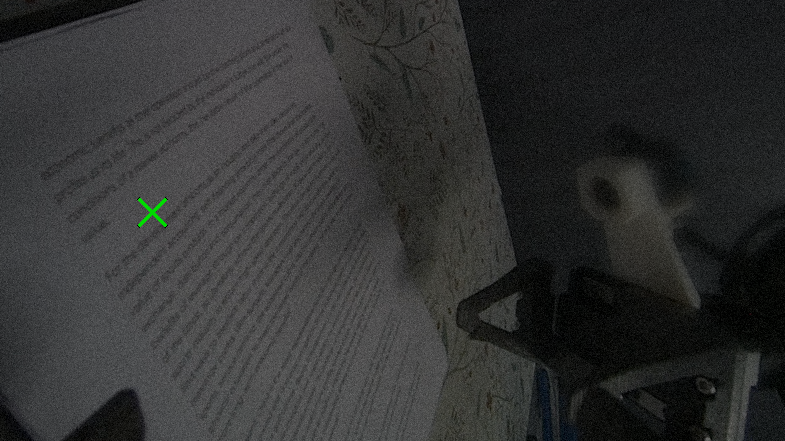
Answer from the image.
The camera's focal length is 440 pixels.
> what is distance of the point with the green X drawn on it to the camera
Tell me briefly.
It's 15.3cm away.
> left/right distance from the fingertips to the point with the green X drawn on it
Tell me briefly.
I'd say 7.0cm left.
